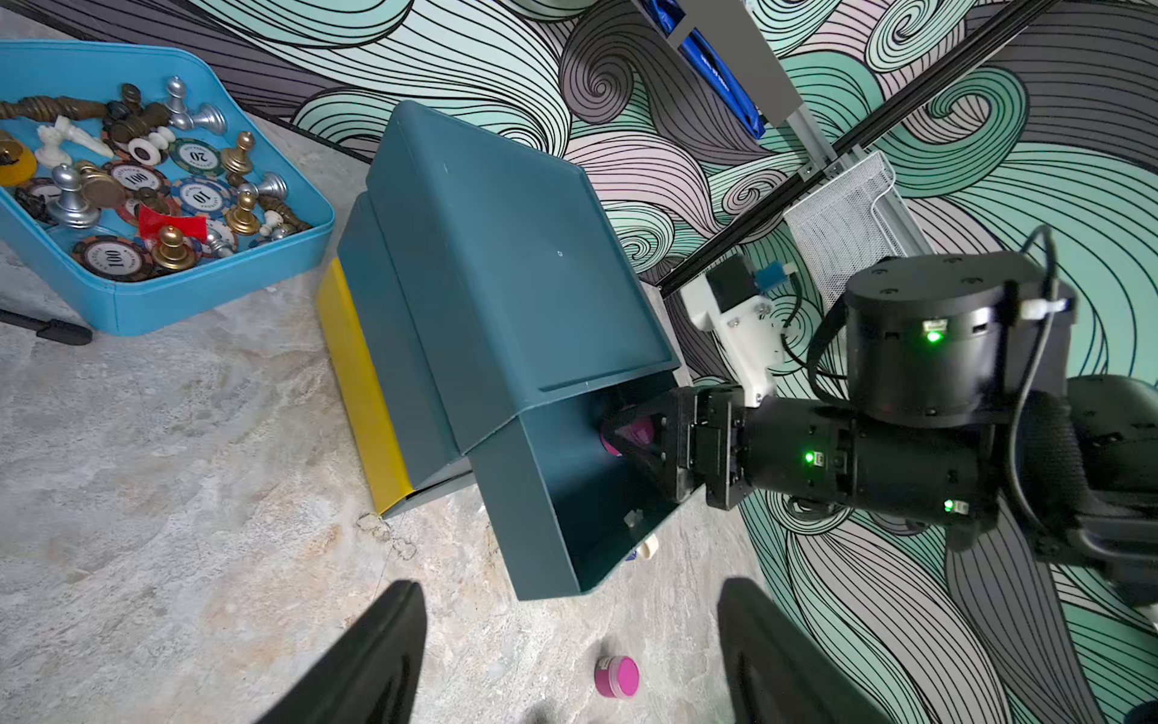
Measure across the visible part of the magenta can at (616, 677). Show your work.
Physical size ~ 4.7 cm
Edge pixels: (593, 677), (640, 677)
Size in pixels = 640 - 593 = 47 px
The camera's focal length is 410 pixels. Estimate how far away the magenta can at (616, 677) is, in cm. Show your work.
Depth = focal length * physical size / size in pixels = 410 * 4.7 / 47 = 41.0 cm
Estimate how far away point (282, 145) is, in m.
0.457
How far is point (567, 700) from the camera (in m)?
0.383
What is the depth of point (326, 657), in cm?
7.0
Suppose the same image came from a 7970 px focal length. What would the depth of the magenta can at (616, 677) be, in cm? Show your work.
Depth = focal length * physical size / size in pixels = 7970 * 4.7 / 47 = 797.0 cm
